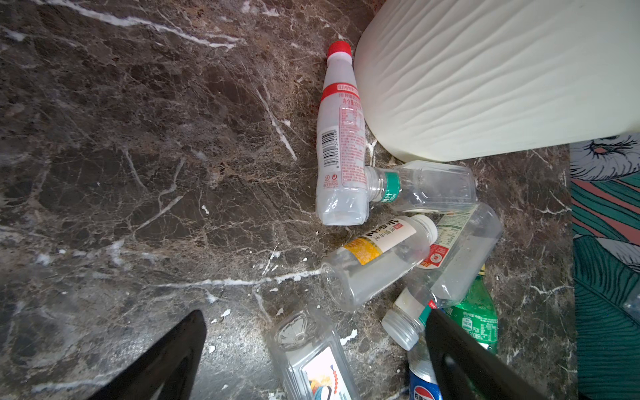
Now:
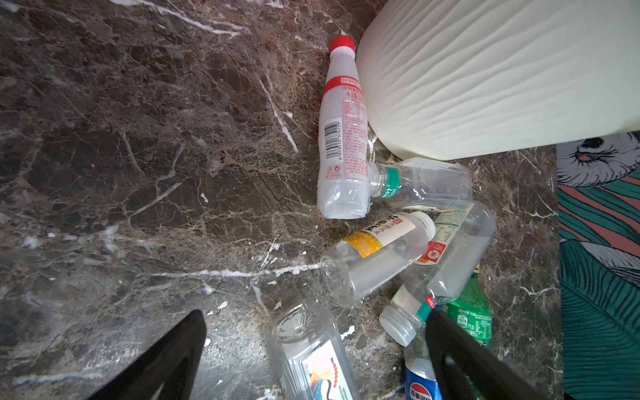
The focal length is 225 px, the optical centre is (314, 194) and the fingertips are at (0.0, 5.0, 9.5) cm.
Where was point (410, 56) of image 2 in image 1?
[408, 59]
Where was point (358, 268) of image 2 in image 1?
[358, 274]
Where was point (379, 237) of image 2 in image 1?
[379, 243]
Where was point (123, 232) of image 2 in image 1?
[129, 246]
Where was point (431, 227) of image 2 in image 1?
[433, 231]
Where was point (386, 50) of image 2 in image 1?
[383, 54]
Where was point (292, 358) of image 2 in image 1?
[292, 366]
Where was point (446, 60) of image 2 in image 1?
[443, 64]
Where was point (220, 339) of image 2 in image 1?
[224, 346]
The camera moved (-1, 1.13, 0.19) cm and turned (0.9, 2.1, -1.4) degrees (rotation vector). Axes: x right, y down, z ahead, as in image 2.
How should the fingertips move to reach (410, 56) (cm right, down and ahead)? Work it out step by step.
In image 1: (408, 59)
Lens distortion: small
Without the rotation = (408, 59) rotated by (-0.9, -2.1, 1.4) degrees = (401, 68)
Shift in y = 68 − 56 = 12 px
Pixels from centre = 68 − 194 = -126 px
Depth = (focal length × move down − pixels from centre × move ahead) / shift = (225 × 1.13 − (-126) × 0.19) / 12 = (254.25 − (-23.94)) / 12 = 278.19 / 12 = 23.2 cm
Right of the camera ≈ 10.0 cm
Down from the camera ≈ -13.4 cm
From the fingertips = (right, down, depth) − fingertips = (10.0, -13.4, 23.2) − (0.0, 5.0, 9.5) = (10.0, -18.4, 13.7) cm
If I closed now, would that point be between the fingertips? no
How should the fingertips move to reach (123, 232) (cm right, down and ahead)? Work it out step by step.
In image 1: (129, 246)
Lens distortion: small, but non-square pixels can throw off triangulation
Depth by eye ≈ 18.1 cm
Right of the camera ≈ -15.4 cm
Down from the camera ≈ 2.9 cm
From the fingertips = (right, down, depth) − fingertips = (-15.4, 2.9, 18.1) − (0.0, 5.0, 9.5) = (-15.4, -2.1, 8.6) cm
If I closed now, would that point be between the fingertips? no
